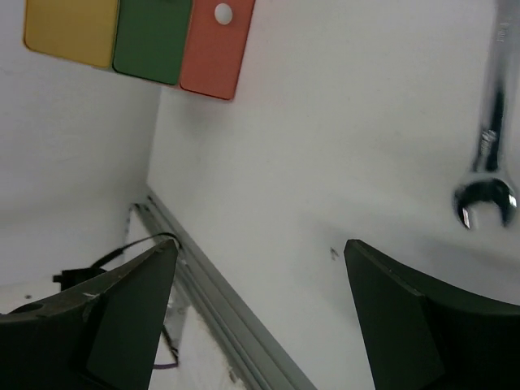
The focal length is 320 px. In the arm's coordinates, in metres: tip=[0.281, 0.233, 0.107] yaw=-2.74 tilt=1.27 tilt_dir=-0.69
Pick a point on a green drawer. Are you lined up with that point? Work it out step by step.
Green drawer: at (152, 26)
Going straight down, the gripper lands at: (403, 247)
Offset right in the image ≈ -0.188 m
Offset up in the image ≈ 0.234 m
Image right, in the arm's axes = (cos(yaw), sin(yaw)) = (cos(-2.74), sin(-2.74)) = (-0.920, -0.391)
Image up, in the arm's axes = (-sin(yaw), cos(yaw)) = (0.391, -0.920)
Move = offset right × image right + offset up × image up = -0.188 × (-0.920, -0.391) + 0.234 × (0.391, -0.920) = (0.264, -0.142) m
Target = tip + move = (0.281, 0.233) + (0.264, -0.142) = (0.545, 0.091) m
Distance to move = √(0.264² + (-0.142)²) = 0.300 m
Lined up (within 0.02 m)? 0.300 ≥ 0.02, so no
